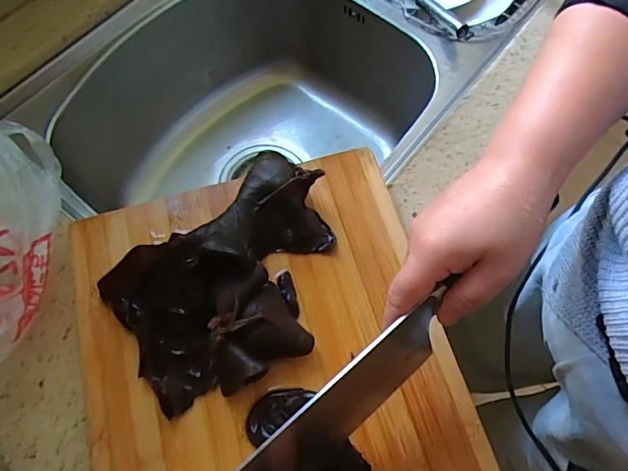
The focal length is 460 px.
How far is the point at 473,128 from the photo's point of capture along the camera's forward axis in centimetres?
48.2

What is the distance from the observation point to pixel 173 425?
1.166 feet

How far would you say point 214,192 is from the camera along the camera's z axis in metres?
0.43

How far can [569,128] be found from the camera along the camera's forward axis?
26.2 centimetres

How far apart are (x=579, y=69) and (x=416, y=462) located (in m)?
0.29

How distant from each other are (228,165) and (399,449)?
52.6 cm

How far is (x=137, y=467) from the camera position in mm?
344

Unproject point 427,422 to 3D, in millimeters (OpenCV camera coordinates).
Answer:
(88, 145, 353)

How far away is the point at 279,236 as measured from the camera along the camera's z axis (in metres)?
0.41

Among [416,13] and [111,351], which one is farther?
[416,13]

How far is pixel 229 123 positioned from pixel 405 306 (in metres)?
0.55

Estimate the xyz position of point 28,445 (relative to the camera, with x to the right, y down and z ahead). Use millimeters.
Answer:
(-223, 164, 368)

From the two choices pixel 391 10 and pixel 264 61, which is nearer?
pixel 391 10

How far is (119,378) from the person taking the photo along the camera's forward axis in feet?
1.20

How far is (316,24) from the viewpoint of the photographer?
67.6 cm

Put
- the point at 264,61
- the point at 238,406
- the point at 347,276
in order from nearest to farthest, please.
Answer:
the point at 238,406
the point at 347,276
the point at 264,61

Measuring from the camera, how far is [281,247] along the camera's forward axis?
407 mm

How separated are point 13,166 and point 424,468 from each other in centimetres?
41.1

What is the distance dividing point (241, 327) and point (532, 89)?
0.26 meters

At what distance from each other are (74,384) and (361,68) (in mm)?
568

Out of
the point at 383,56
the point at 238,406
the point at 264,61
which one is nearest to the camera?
the point at 238,406

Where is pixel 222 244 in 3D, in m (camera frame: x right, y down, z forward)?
(-0.071, 0.007, 0.360)

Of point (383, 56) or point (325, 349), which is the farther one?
point (383, 56)
